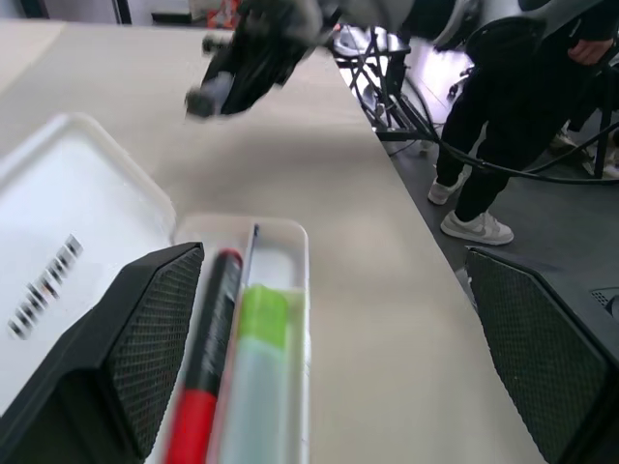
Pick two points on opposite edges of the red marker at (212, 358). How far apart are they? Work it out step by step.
True size: about 1.7 cm
Endpoints: (191, 355), (224, 361)
Size in pixels = sqrt((224 - 191)^2 + (361 - 355)^2) = 34 px
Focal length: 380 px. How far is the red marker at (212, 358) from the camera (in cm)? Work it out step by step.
Distance from the camera = focal length * true size / size in pixels = 380 * 1.7 / 34 = 19.0 cm
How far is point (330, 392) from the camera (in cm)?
18.8
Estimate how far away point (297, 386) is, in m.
0.183
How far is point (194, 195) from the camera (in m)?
0.292
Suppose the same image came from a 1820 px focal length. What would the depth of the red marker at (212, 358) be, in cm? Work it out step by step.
Distance from the camera = focal length * true size / size in pixels = 1820 * 1.7 / 34 = 91.0 cm
